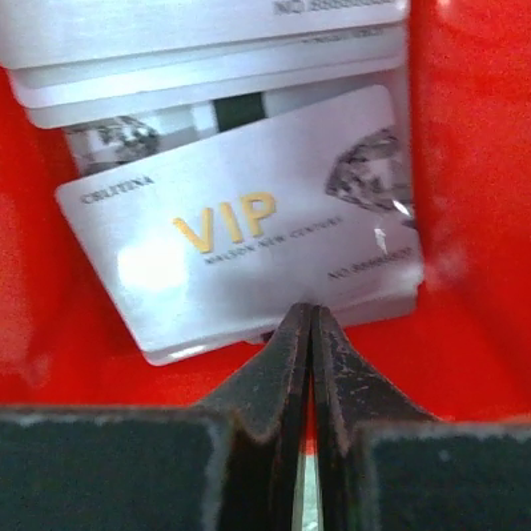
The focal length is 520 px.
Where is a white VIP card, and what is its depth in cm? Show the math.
Location: (208, 234)
Edges: (103, 280), (393, 188)
Apparent size = sqrt((393 - 103)^2 + (280 - 188)^2) = 304 px
Real size ≈ 7.6 cm
Distance = focal length * real size / apparent size = 520 * 7.6 / 304 = 13.0 cm
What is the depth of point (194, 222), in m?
0.13
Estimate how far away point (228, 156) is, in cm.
12.2
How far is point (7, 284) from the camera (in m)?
0.11
